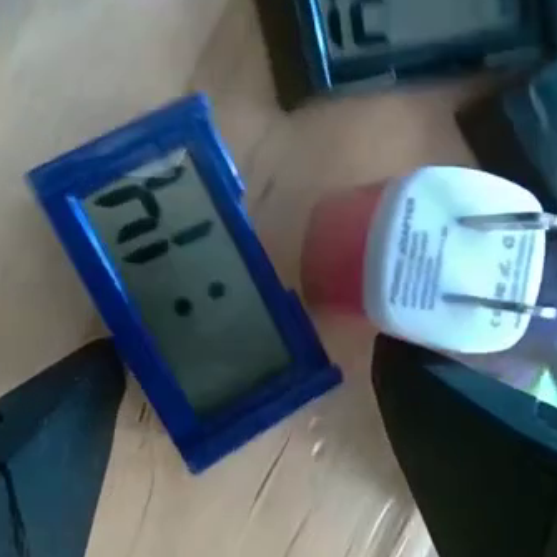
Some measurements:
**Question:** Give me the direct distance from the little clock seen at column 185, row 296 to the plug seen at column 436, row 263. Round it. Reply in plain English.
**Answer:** ~4 centimeters

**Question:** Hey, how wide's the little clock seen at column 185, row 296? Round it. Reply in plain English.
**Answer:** Just about 3 centimeters.

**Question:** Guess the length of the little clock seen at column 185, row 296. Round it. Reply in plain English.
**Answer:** It measures roughly 6 centimeters.

